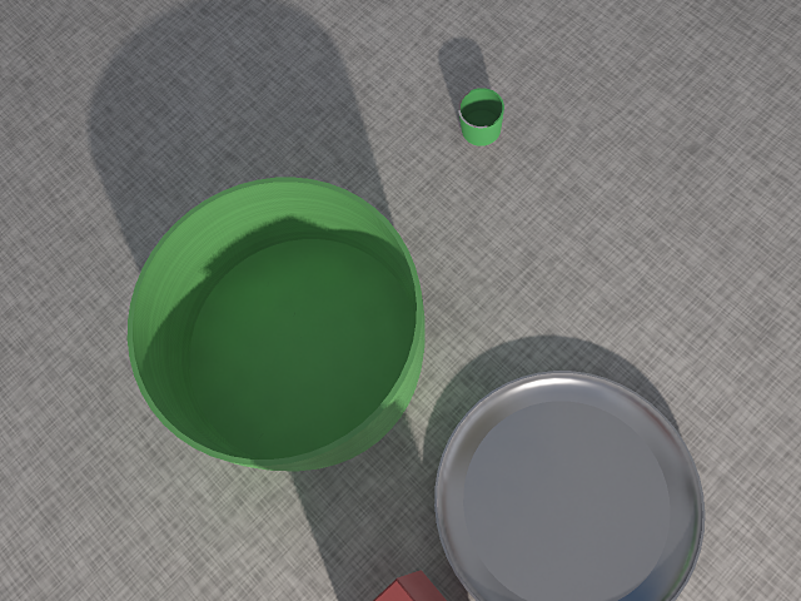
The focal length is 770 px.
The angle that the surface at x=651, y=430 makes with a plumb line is 67 deg.
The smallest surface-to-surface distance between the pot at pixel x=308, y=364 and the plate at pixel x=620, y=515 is 0.03 m.
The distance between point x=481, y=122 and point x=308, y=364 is 0.21 m.
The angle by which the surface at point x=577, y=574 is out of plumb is 90 deg.
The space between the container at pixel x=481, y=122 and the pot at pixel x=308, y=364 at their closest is 0.10 m.
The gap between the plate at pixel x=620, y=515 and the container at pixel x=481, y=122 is 0.16 m.
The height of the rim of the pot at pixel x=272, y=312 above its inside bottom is 0.08 m.
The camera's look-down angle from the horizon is 71 deg.
